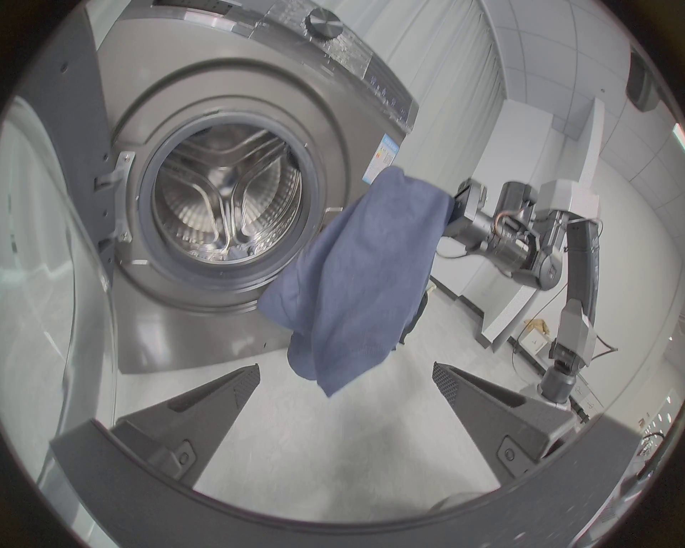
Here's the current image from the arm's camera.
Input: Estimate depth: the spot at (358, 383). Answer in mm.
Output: 642 mm
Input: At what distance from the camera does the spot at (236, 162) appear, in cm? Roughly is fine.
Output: 43 cm
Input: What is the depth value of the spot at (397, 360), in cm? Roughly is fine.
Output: 84 cm
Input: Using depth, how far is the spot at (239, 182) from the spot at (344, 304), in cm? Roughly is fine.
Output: 51 cm
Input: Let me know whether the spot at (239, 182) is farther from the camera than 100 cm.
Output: nope
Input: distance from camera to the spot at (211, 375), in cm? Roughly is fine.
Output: 43 cm
